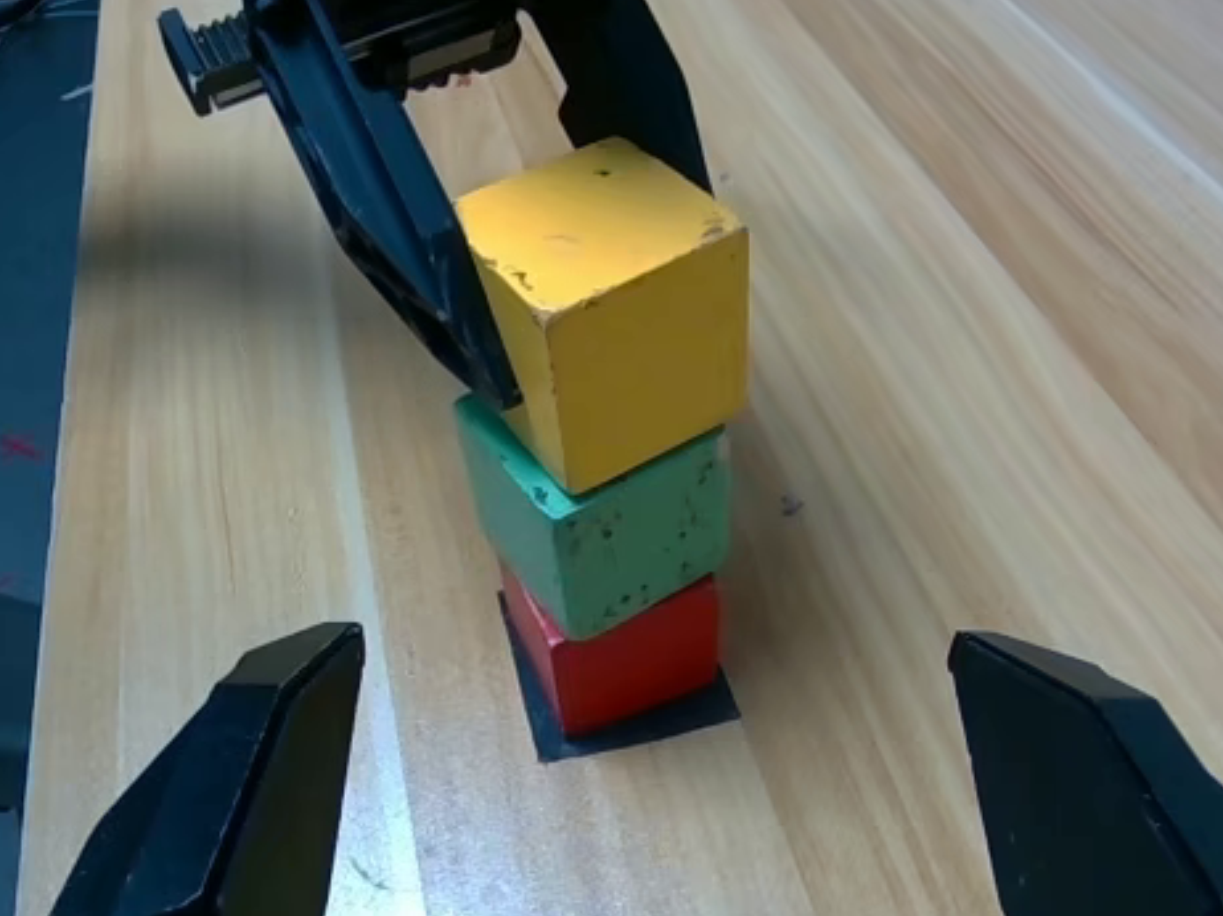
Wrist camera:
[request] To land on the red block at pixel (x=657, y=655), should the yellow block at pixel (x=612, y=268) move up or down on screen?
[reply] down
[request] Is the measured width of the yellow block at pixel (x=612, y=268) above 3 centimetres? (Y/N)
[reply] Y.
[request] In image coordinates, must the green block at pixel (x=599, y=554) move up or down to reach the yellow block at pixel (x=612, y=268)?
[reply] up
